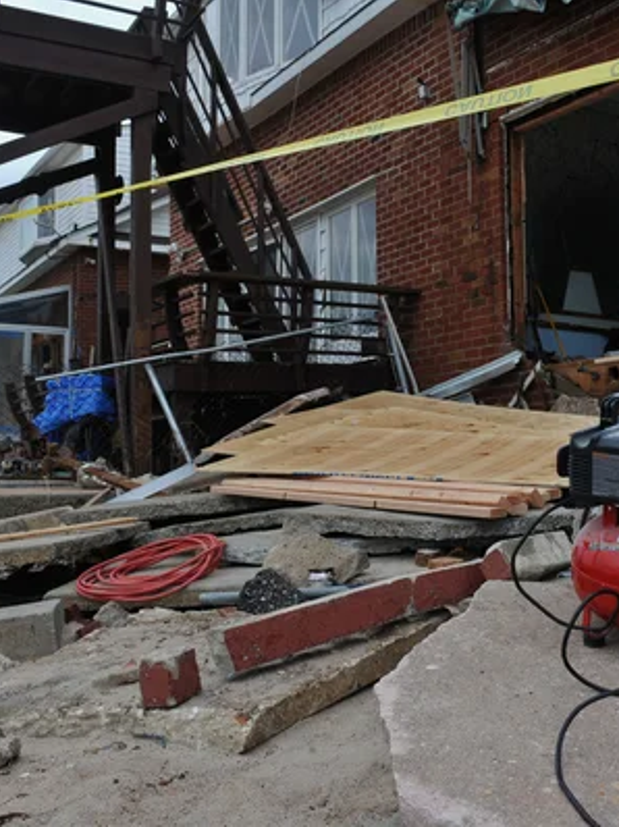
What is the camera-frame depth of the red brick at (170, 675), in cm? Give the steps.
Edge pixels: (138, 679), (201, 679)
Physical size parallel to the image plane ≈ 17.8 cm
Size in pixels = 201 − 138 = 63 px
Focal length ≈ 890 px
Depth = focal length × physical size / size in pixels = 890 × 17.8 / 63 = 251.5 cm
